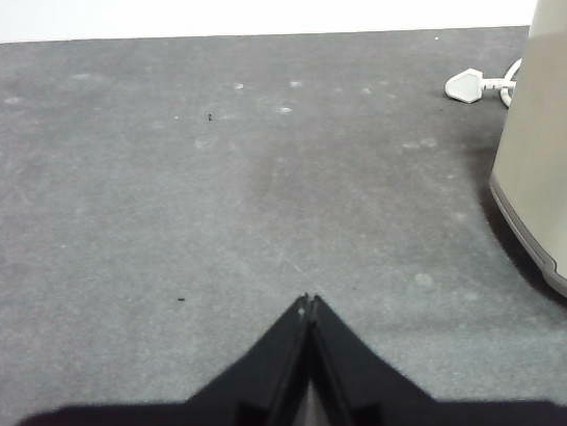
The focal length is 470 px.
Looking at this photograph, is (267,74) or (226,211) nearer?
(226,211)

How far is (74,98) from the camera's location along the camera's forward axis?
1.692 ft

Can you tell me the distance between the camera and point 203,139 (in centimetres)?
43.3

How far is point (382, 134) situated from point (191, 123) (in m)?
0.183

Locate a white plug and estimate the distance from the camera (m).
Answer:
(467, 84), 0.487 m

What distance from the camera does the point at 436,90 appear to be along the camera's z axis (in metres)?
0.510

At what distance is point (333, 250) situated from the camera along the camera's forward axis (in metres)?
0.304

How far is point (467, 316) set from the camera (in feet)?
0.840

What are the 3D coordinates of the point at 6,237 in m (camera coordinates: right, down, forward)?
(-0.184, 0.016, 0.327)

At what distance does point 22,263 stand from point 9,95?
0.303 m

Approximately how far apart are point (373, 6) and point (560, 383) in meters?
0.601

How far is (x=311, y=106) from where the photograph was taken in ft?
1.600

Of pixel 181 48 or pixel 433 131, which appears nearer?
pixel 433 131

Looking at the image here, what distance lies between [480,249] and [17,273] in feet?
0.950

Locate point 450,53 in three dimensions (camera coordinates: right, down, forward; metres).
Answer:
(0.217, -0.208, 0.607)

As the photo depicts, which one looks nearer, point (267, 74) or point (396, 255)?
point (396, 255)

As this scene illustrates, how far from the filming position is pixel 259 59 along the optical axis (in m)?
0.604

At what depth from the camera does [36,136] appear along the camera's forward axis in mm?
446
